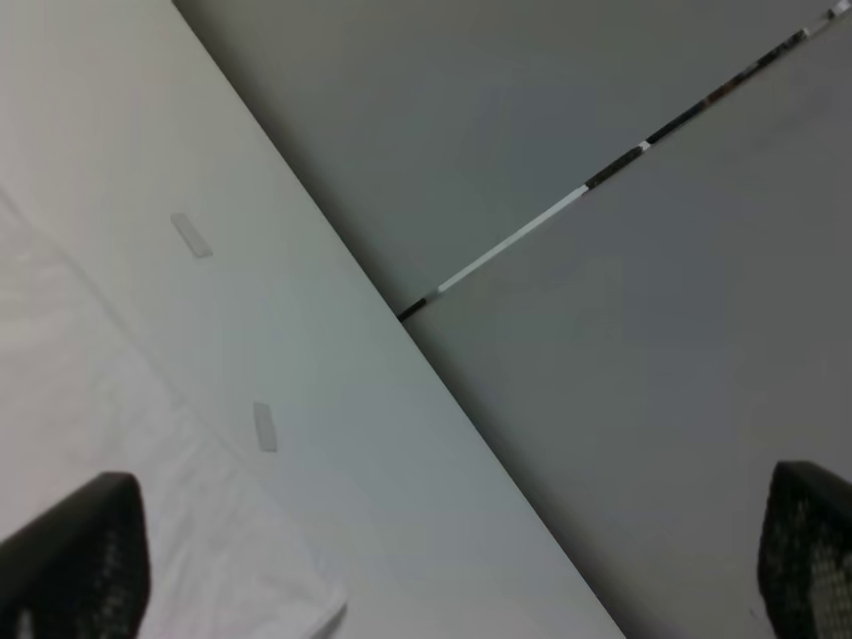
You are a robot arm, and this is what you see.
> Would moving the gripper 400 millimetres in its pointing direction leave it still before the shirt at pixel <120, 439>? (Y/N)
N
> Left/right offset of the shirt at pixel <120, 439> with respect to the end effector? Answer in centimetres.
Close to 15.0 centimetres left.
